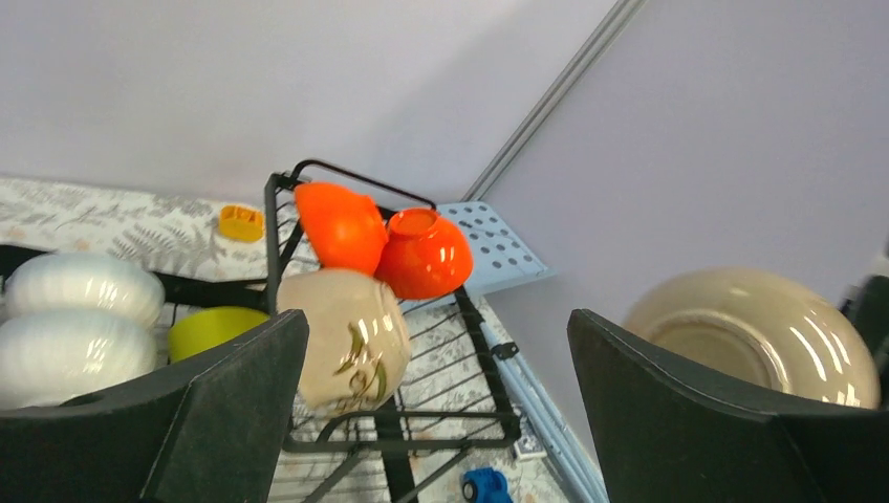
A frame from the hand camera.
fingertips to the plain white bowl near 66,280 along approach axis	0.146 metres.
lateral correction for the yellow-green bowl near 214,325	Left.
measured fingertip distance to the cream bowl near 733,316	0.140 metres.
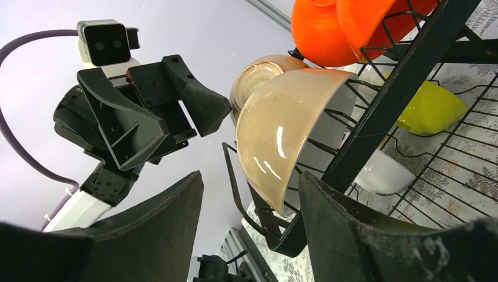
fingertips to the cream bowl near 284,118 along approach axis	0.025 metres.
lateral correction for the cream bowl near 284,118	Right.
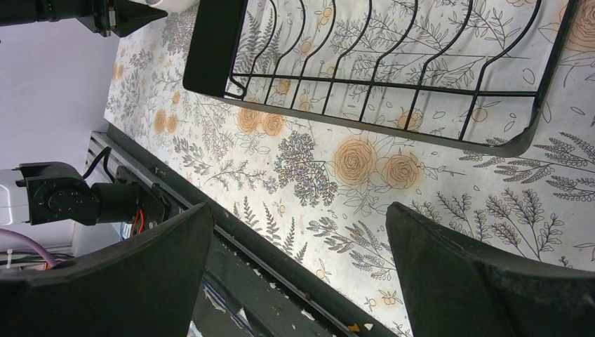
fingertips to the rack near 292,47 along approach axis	0.215 metres.
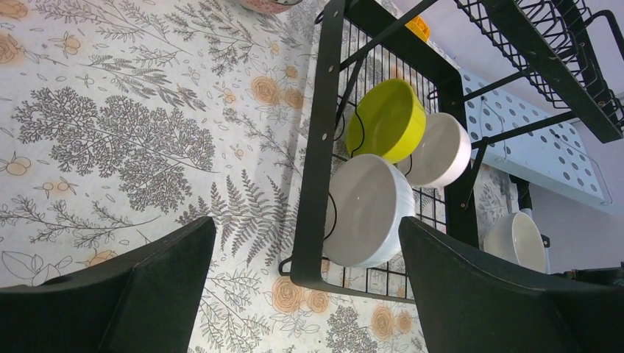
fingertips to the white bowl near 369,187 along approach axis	0.132 metres.
